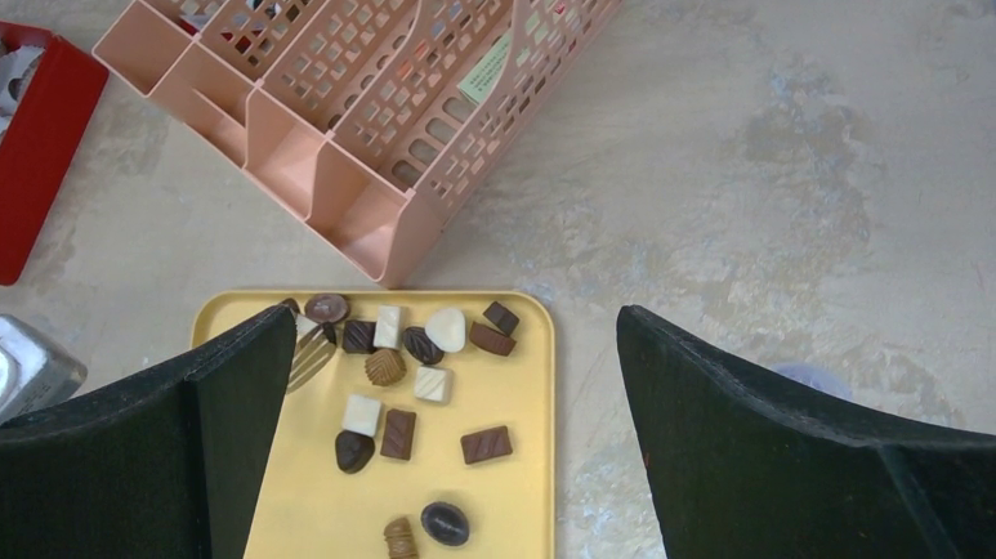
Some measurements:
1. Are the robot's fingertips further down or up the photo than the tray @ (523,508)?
up
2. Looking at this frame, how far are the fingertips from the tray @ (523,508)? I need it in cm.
30.3
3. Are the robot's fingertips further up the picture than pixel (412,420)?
yes
